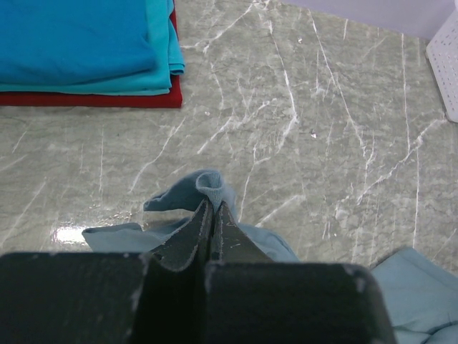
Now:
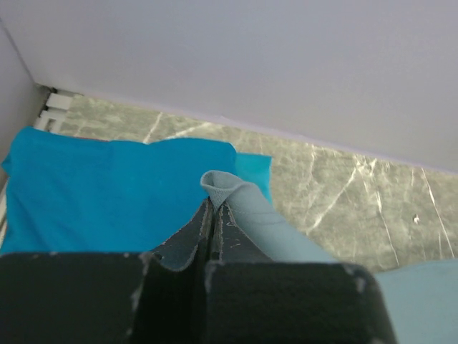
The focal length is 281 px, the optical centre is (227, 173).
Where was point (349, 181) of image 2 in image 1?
[246, 12]
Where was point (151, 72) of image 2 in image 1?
out of view
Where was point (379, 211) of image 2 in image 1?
[270, 32]
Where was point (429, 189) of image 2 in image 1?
[312, 22]
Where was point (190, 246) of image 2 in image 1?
on the gripper
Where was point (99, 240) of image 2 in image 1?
out of view
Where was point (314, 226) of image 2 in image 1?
[216, 38]
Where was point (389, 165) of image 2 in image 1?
[281, 4]
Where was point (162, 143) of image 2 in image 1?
out of view
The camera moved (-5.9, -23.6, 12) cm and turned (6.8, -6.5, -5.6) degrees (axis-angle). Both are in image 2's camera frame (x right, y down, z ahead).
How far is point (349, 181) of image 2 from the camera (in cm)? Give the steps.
In image 1: (246, 12)
Lens distortion: small
With the camera's turn undone = (246, 12) rotated by (-6.8, 6.5, 5.6) degrees = (290, 55)
Disparity in y = 55 - 181 = -126 px
Pixels from centre = 55 - 173 = -118 px
Depth = (focal length * move down - pixels from centre * move ahead) / disparity = (281 * (-23.6) - (-118) * 12) / (-126) = (-6631.6 - (-1416)) / (-126) = -5215.6 / (-126) = 41.4 cm
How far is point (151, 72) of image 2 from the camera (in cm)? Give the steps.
In image 1: out of view, so can't triangulate
Estimated depth ≈ 33.6 cm
